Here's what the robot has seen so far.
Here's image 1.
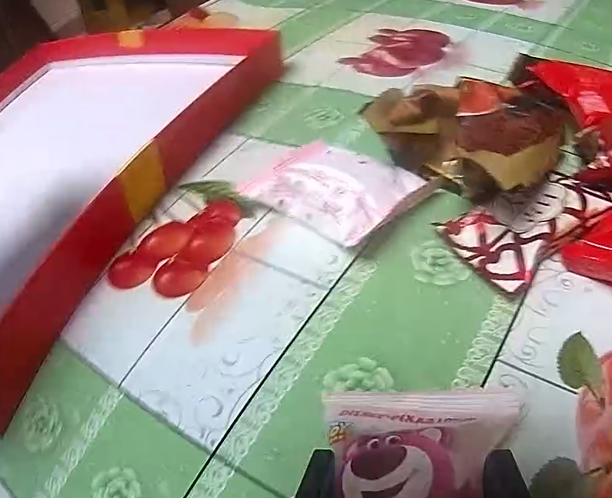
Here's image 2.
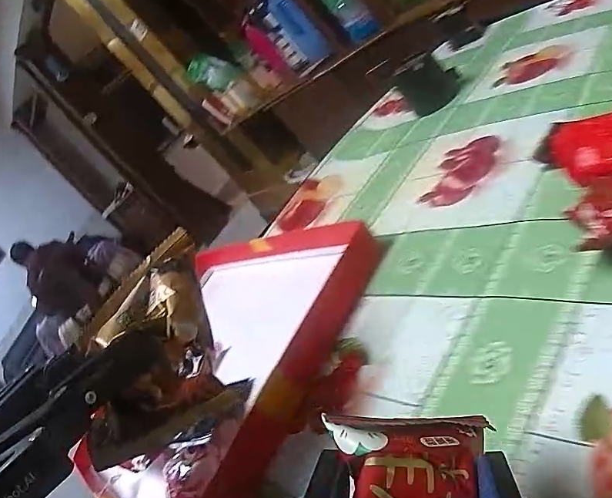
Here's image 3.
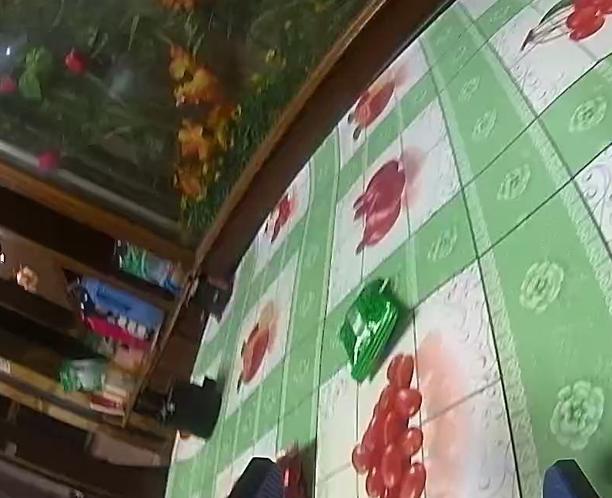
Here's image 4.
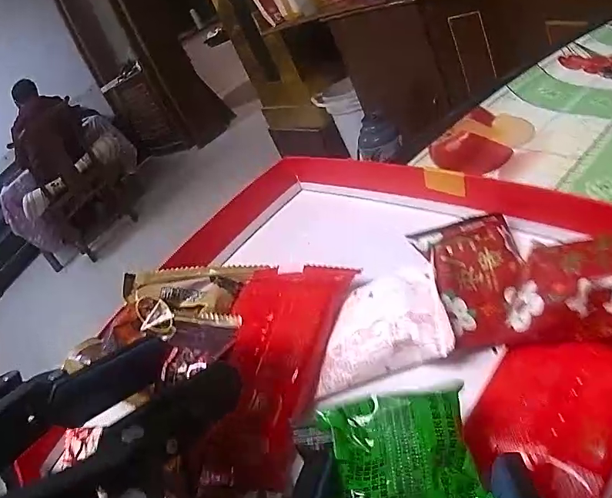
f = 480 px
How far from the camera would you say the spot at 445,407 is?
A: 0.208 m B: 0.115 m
B
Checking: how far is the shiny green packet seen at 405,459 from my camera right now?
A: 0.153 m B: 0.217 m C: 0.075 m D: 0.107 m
D
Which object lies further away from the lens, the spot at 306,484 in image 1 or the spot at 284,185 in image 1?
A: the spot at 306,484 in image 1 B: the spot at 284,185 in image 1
B
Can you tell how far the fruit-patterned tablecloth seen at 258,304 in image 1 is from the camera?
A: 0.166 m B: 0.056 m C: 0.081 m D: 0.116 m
A
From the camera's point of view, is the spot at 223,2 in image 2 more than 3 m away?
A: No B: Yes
A
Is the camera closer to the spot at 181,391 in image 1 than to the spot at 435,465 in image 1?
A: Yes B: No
B
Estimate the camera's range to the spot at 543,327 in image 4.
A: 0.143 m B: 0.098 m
A
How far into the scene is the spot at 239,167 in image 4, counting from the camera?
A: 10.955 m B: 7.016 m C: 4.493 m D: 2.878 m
D
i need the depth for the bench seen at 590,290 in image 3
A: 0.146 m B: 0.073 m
A
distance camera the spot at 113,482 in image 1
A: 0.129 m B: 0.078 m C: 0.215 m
A
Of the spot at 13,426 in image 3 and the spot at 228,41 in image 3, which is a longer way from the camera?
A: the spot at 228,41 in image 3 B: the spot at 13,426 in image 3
B
